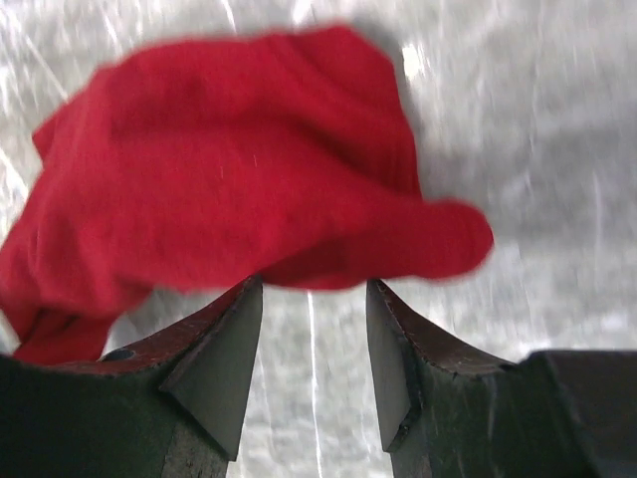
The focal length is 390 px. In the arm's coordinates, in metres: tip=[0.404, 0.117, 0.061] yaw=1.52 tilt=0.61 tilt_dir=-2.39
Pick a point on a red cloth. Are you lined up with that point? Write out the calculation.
Red cloth: pixel (209, 163)
Going straight down, the gripper lands at: (324, 273)
Gap right in the picture ≈ -0.044 m
Gap up in the picture ≈ 0.042 m
Picture right, in the arm's axes = (cos(yaw), sin(yaw)) = (cos(1.52), sin(1.52)) = (0.051, 0.999)
Picture up, in the arm's axes = (-sin(yaw), cos(yaw)) = (-0.999, 0.051)
Move = gap right * picture right + gap up * picture up = -0.044 * (0.051, 0.999) + 0.042 * (-0.999, 0.051) = (-0.044, -0.042) m
Target = tip + move = (0.404, 0.117) + (-0.044, -0.042) = (0.360, 0.075) m
Length of the move = sqrt((-0.044)^2 + (-0.042)^2) = 0.061 m
Lined up (within 0.02 m)? 0.061 >= 0.02, so no
